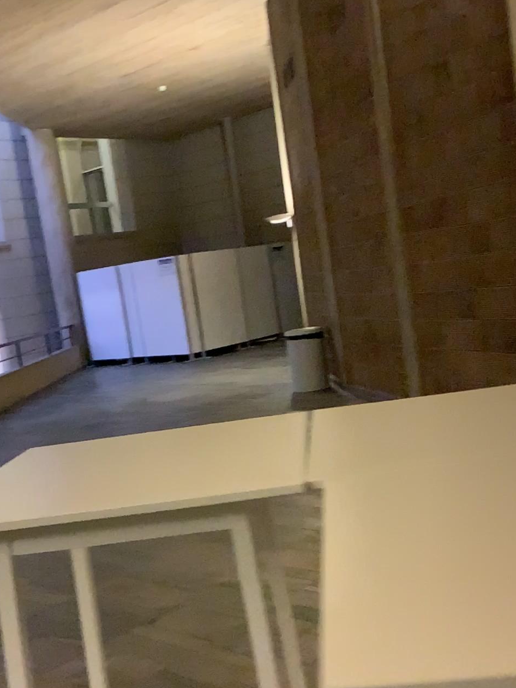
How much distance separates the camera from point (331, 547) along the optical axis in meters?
0.89

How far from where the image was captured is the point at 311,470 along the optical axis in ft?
4.16

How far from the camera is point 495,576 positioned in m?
0.76

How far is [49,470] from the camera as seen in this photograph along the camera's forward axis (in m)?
1.49

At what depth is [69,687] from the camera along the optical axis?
3254mm

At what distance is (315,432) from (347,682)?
2.81 feet

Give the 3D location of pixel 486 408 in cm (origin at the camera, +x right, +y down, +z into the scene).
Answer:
(39, 11, 147)

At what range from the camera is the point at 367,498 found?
41.6 inches

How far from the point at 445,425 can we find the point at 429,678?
2.72 ft

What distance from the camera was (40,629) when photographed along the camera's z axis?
4063 millimetres

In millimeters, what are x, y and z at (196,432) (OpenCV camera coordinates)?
(-117, 170, 1638)

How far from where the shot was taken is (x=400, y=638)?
666 millimetres

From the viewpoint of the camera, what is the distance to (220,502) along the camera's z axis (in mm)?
1256

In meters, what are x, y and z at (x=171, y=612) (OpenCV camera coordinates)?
(-0.39, 1.22, 3.88)
